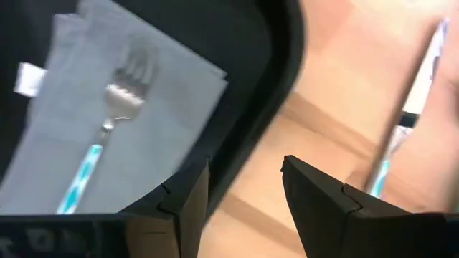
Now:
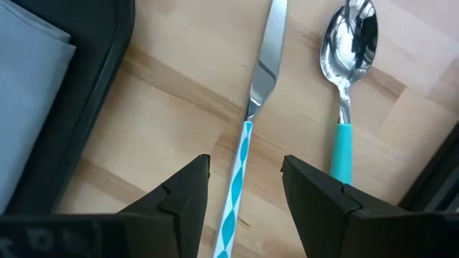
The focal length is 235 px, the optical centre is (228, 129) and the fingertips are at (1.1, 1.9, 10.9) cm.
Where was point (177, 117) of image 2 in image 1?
[313, 152]
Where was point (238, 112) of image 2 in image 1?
[375, 150]
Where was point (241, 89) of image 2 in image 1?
[381, 128]
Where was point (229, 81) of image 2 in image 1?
[370, 120]
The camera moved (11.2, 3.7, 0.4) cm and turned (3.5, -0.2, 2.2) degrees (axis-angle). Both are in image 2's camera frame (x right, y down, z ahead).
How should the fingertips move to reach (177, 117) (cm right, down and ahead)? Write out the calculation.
Match in image 1: (313, 152)
Lens distortion: small
Without the rotation = (313, 152) rotated by (-3.5, 0.2, -2.2) degrees = (316, 163)
Shift in x = 316 − 177 = 139 px
Pixels from centre = 316 − 228 = 88 px
Depth = (focal length × move right − pixels from centre × move ahead) / shift = (235 × 11.2 − 88 × 0.4) / 139 = (2632 − 35.2) / 139 = 2596.8 / 139 = 18.7 cm
Right of the camera = (x − centre x) × depth / focal length = (177 − 228) × 18.7 / 235 = -4.1 cm
Down from the camera = (y − centre y) × depth / focal length = (117 − 129) × 18.7 / 235 = -1.0 cm
From the fingertips = (right, down, depth) − fingertips = (-4.1, -1.0, 18.7) − (1.1, 1.9, 10.9) = (-5.2, -2.9, 7.8) cm
Between the fingers? no
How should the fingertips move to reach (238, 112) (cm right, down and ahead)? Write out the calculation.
Match in image 1: (375, 150)
Lens distortion: small
Without the rotation = (375, 150) rotated by (-3.5, 0.2, -2.2) degrees = (378, 159)
Shift in x = 378 − 238 = 140 px
Pixels from centre = 378 − 228 = 150 px
Depth = (focal length × move right − pixels from centre × move ahead) / shift = (235 × 11.2 − 150 × 0.4) / 140 = (2632 − 60) / 140 = 2572 / 140 = 18.4 cm
Right of the camera = (x − centre x) × depth / focal length = (238 − 228) × 18.4 / 235 = 0.8 cm
Down from the camera = (y − centre y) × depth / focal length = (112 − 129) × 18.4 / 235 = -1.3 cm
From the fingertips = (right, down, depth) − fingertips = (0.8, -1.3, 18.4) − (1.1, 1.9, 10.9) = (-0.3, -3.2, 7.5) cm
Between the fingers? no
